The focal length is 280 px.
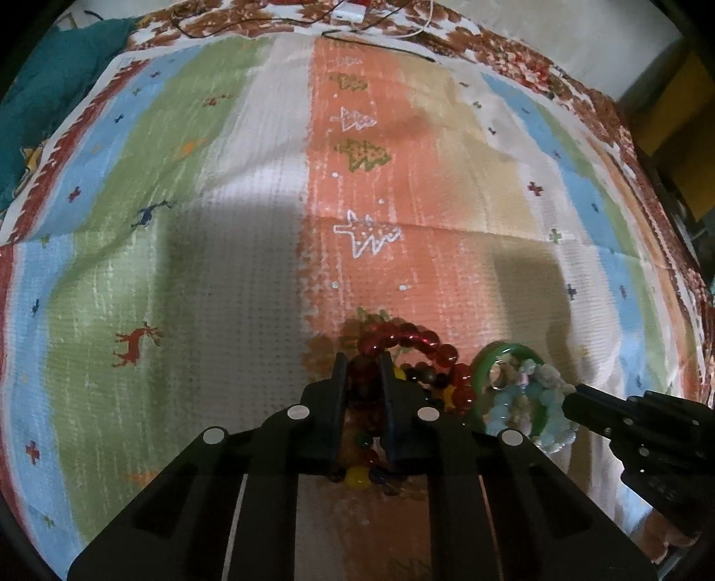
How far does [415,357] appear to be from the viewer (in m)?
0.148

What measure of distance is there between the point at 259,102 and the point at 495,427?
1.052 ft

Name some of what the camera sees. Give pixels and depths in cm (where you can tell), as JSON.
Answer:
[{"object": "pale blue bead bracelet", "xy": [554, 407]}, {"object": "green bangle", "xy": [483, 362]}, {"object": "red bead bracelet", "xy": [415, 342]}, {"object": "teal fabric", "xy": [53, 90]}, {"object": "darker multicoloured bead bracelet", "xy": [357, 476]}, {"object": "striped patterned cloth", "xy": [250, 267], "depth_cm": 14.5}]

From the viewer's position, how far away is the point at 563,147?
335mm

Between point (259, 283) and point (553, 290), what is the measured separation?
22.6 cm

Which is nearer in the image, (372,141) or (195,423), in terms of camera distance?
(195,423)

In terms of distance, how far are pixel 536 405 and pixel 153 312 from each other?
0.251 m

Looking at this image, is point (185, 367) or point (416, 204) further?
point (416, 204)

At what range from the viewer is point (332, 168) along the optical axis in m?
0.175

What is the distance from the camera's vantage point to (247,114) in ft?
0.625

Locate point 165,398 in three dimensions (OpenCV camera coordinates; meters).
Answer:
(-0.102, 0.053, 0.108)

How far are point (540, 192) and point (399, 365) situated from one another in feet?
0.806

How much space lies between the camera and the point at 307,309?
0.145 m

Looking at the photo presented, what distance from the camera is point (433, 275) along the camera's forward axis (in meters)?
0.170

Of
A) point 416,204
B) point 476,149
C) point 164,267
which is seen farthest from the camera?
point 476,149

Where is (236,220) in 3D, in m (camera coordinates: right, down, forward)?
(-0.076, -0.046, 0.150)

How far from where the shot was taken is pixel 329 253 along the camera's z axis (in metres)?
0.159

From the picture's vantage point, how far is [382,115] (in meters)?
0.227
